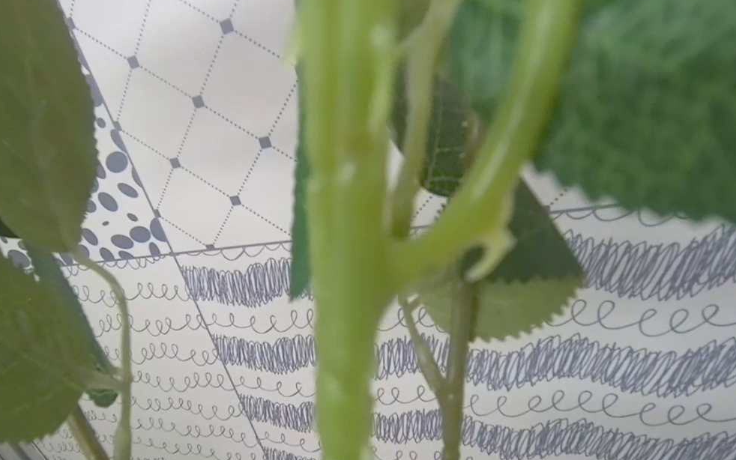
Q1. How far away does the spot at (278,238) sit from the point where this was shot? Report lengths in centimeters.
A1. roughly 30.8 centimeters

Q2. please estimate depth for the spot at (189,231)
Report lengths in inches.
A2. roughly 13.0 inches

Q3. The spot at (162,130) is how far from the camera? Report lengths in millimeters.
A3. roughly 303 millimeters

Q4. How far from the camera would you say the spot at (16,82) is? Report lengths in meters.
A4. roughly 0.107 meters

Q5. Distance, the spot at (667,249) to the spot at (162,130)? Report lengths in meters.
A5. roughly 0.274 meters

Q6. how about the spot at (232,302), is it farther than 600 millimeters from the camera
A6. nope

